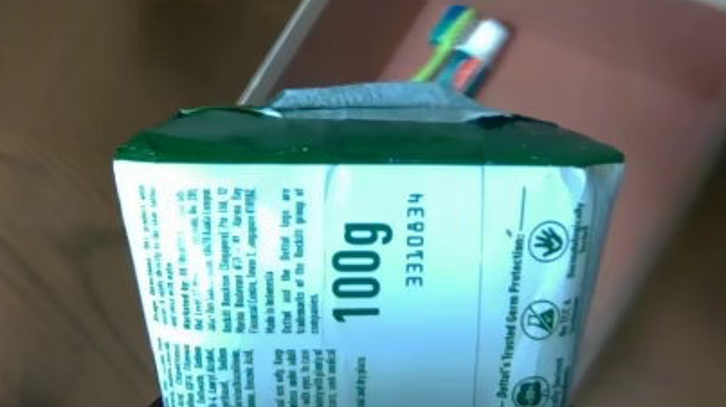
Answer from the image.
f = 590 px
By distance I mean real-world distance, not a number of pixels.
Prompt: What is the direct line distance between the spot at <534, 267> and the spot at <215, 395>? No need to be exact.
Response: 4cm

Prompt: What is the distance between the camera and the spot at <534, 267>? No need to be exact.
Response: 6cm

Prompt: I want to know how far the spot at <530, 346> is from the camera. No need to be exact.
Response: 6cm

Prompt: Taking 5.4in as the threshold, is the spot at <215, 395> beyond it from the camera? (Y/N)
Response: N

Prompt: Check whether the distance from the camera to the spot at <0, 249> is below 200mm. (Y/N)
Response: N

